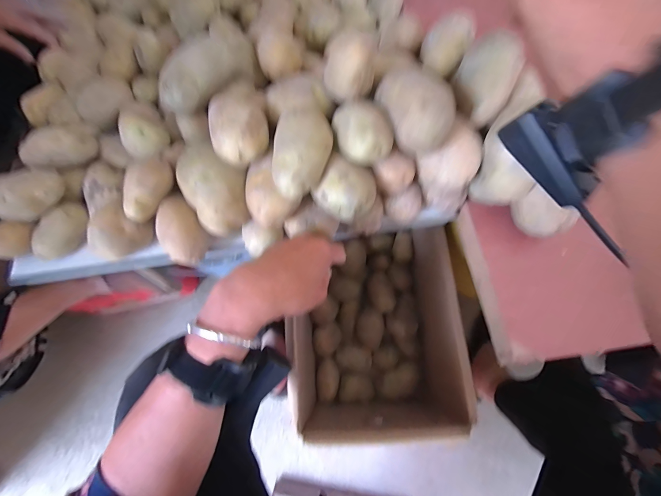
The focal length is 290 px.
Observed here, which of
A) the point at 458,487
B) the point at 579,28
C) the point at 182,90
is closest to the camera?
the point at 579,28

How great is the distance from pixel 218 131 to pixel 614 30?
0.924 ft

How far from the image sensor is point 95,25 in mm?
447

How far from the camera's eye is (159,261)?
39.4 cm

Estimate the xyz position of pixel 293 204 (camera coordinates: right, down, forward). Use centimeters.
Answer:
(-3.8, -4.5, 30.0)

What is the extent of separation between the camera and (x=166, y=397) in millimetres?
217

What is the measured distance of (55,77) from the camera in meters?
0.435

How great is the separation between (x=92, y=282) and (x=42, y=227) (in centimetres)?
14.2

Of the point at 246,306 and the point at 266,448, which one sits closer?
the point at 246,306

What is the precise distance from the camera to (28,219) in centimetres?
35.1

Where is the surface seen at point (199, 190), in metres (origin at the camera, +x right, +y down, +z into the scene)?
(-0.139, -0.061, 0.311)

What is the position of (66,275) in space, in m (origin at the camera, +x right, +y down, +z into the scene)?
(-0.351, 0.037, 0.390)

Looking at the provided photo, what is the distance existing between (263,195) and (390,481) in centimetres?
67.2

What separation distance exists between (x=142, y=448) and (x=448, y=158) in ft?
1.169

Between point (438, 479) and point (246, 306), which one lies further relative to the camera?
point (438, 479)

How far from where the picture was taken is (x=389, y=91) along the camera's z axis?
282mm

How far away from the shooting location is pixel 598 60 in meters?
0.135

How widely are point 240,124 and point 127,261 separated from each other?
0.799 feet

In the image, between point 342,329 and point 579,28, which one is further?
point 342,329

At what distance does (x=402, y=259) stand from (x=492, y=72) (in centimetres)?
45.8

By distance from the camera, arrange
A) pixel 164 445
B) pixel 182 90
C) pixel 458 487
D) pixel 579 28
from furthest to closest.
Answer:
pixel 458 487, pixel 182 90, pixel 164 445, pixel 579 28

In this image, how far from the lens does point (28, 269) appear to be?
37.0cm

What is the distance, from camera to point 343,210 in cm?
29.5
